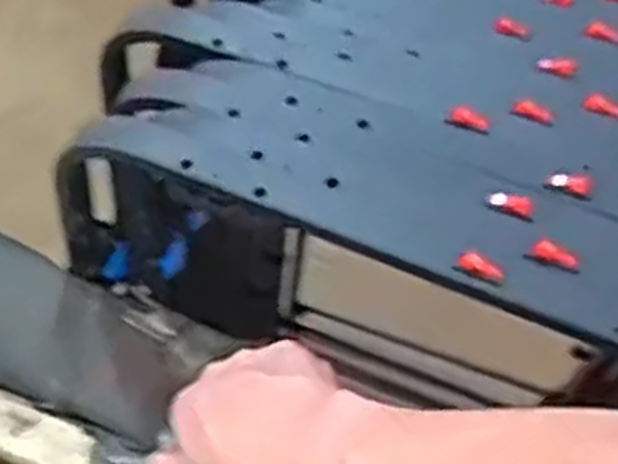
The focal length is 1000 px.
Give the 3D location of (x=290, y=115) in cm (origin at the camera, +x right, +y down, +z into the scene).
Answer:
(-1.2, -7.7, 66.5)

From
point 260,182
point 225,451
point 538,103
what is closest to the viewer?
point 225,451

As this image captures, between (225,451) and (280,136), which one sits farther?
(280,136)

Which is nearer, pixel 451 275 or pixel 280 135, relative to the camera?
pixel 451 275

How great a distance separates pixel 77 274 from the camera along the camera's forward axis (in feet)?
2.56

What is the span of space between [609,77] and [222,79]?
0.896 feet

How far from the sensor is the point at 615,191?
660mm

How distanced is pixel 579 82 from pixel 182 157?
11.55 inches

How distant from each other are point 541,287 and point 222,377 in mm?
185

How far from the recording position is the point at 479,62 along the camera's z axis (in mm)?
747

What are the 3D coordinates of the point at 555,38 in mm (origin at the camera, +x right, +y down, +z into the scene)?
(181, -146, 778)

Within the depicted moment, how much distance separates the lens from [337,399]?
1.749ft

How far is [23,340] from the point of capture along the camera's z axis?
740 mm

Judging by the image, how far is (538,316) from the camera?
0.58m

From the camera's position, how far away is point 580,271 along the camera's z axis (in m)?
0.60

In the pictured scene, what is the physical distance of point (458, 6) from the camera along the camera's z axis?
78.4cm

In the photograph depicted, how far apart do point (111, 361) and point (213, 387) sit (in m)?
0.17

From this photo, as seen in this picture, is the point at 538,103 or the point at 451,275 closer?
the point at 451,275

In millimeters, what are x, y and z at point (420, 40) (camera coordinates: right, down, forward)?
(81, -143, 753)

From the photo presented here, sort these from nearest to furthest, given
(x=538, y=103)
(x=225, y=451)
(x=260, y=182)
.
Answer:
(x=225, y=451) < (x=260, y=182) < (x=538, y=103)

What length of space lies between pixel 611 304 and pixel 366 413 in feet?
0.52

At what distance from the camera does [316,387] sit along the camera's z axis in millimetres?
542

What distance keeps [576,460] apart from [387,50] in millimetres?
385
